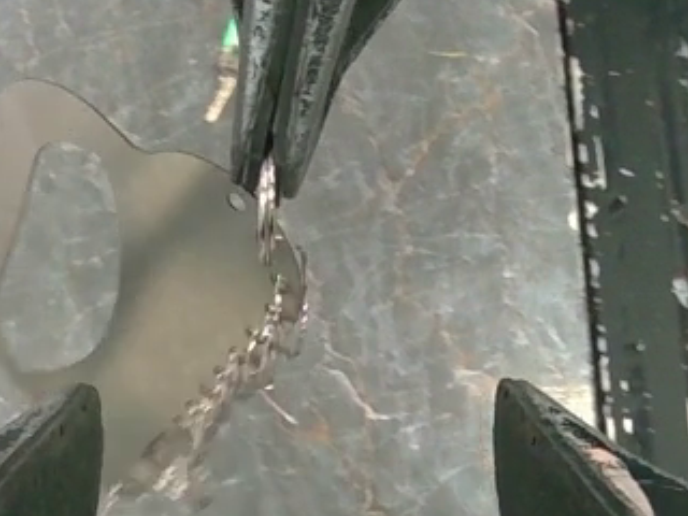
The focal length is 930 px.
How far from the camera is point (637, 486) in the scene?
103 millimetres

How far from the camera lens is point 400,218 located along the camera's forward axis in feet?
1.66

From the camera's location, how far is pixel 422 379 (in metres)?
0.47

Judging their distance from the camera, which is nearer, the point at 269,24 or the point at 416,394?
the point at 269,24

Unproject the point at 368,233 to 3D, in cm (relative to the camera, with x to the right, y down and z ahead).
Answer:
(1.3, -1.3, 50.5)

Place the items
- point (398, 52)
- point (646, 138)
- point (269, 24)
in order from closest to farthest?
point (269, 24) < point (646, 138) < point (398, 52)

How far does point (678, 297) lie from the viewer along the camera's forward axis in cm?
46.8

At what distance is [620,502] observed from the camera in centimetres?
9.7

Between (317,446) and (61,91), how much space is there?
10.94 inches

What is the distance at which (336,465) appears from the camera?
0.46 meters

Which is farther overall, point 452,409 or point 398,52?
point 398,52

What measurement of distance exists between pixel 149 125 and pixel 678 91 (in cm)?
30.0

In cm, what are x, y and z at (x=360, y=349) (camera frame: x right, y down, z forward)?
(0.8, 4.7, 47.8)

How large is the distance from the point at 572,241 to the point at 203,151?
21.4cm

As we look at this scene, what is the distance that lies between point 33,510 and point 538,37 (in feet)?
1.57

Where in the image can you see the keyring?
(179, 276)

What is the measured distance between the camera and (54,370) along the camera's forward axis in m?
0.50

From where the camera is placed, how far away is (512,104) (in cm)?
52.5
